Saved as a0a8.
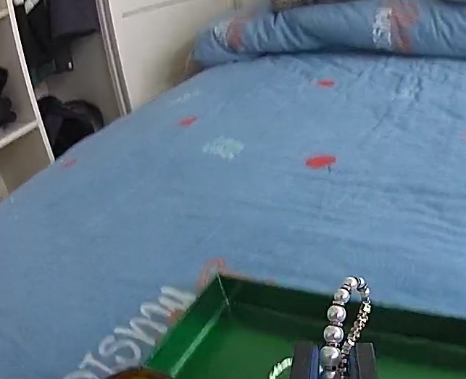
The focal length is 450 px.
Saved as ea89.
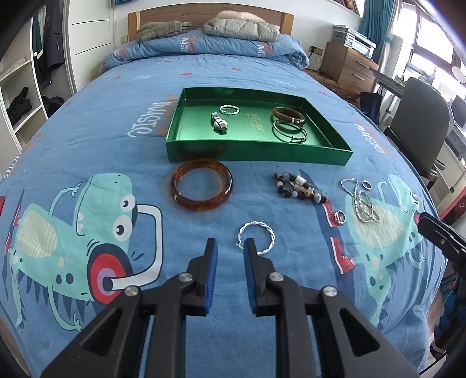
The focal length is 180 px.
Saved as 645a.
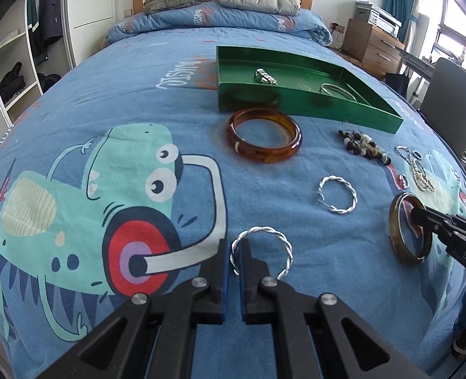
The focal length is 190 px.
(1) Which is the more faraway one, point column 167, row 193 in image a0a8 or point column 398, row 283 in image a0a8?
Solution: Point column 167, row 193 in image a0a8, I'd say.
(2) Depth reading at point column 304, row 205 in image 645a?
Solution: Approximately 6 inches.
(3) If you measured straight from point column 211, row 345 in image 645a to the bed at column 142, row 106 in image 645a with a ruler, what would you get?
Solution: Best guess: 10 inches.
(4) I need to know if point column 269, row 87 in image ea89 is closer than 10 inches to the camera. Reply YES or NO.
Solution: NO.
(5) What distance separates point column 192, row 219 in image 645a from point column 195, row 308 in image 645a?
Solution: Looks like 3 inches.
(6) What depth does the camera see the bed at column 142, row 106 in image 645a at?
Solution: Roughly 8 inches from the viewpoint.
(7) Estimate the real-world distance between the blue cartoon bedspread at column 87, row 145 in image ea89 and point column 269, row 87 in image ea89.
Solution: About 22 inches.
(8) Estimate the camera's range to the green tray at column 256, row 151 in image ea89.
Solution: About 9 inches from the camera.
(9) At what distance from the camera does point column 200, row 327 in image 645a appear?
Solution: Somewhere near 4 inches.
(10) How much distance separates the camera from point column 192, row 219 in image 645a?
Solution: 5 inches, roughly.
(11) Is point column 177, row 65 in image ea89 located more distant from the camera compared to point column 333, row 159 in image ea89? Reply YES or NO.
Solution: YES.
